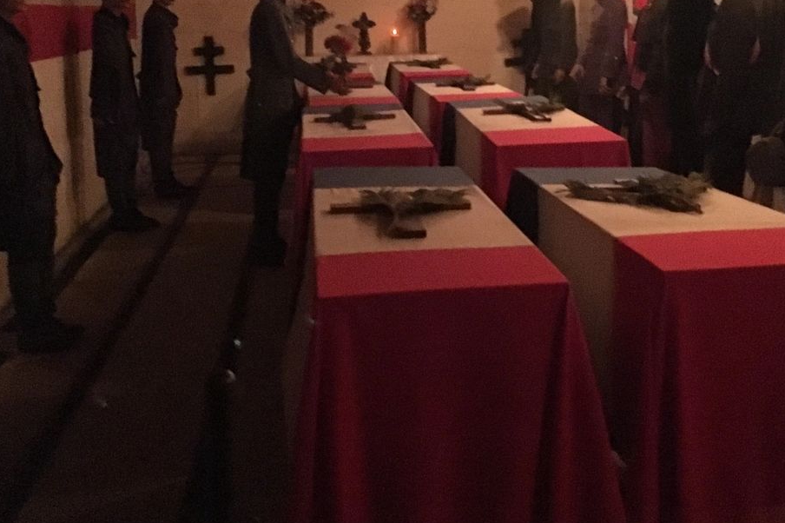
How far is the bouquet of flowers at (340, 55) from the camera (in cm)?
626.2
